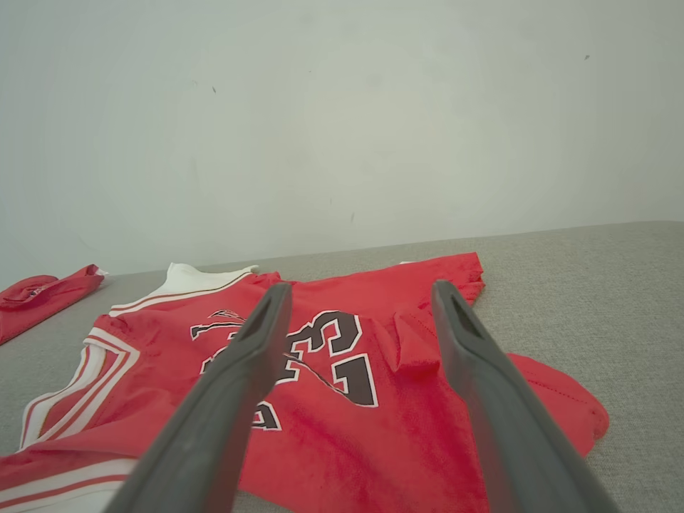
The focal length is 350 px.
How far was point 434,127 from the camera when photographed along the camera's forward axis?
54.7 cm

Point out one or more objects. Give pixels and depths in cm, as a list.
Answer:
- jersey [358, 427]: 19.9 cm
- ridge [408, 349]: 22.0 cm

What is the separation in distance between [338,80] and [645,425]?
1.806ft

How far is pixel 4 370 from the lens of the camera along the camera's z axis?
37.5 cm

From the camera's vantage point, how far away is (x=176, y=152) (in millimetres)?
649

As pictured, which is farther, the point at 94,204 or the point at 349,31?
the point at 94,204

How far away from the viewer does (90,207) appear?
0.738 meters

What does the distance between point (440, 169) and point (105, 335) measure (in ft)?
1.650

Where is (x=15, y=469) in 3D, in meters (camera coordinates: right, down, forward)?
(-0.216, 0.140, 0.235)

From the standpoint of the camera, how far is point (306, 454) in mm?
201

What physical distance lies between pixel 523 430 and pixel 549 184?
1.959 ft

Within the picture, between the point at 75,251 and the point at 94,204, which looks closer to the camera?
the point at 94,204

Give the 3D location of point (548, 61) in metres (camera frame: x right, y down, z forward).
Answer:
(0.301, -0.286, 0.479)

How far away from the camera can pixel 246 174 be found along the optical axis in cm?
64.0

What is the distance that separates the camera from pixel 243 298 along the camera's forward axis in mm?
374

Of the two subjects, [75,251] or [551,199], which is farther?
[75,251]

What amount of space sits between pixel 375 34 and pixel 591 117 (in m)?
0.350

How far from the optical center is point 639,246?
13.85 inches
